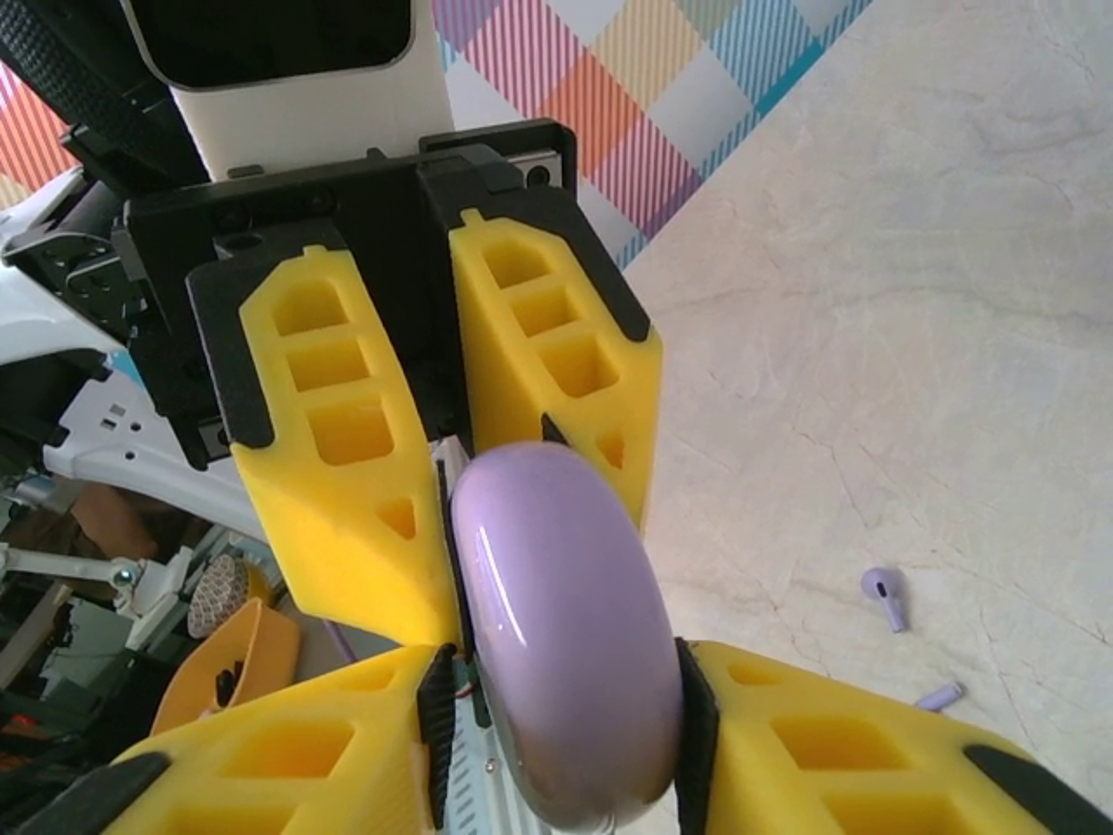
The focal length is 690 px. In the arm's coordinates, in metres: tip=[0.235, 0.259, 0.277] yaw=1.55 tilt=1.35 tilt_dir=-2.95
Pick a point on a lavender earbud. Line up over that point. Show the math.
Lavender earbud: at (879, 581)
Going straight down, the gripper lands at: (559, 677)
Error right in the picture ≈ -0.020 m (measured parallel to the ground, though from here the point appears right of the landing spot)
Error up in the picture ≈ 0.144 m
Picture right, in the arm's axes = (cos(yaw), sin(yaw)) = (cos(1.55), sin(1.55)) = (0.021, 1.000)
Picture up, in the arm's axes = (-sin(yaw), cos(yaw)) = (-1.000, 0.021)
Move = error right × picture right + error up × picture up = -0.020 × (0.021, 1.000) + 0.144 × (-1.000, 0.021) = (-0.144, -0.017) m
New position = tip + move = (0.235, 0.259) + (-0.144, -0.017) = (0.091, 0.242) m
Distance to move = √((-0.144)² + (-0.017)²) = 0.145 m
Lined up to begin with (within 0.02 m)? 0.145 ≥ 0.02, so no
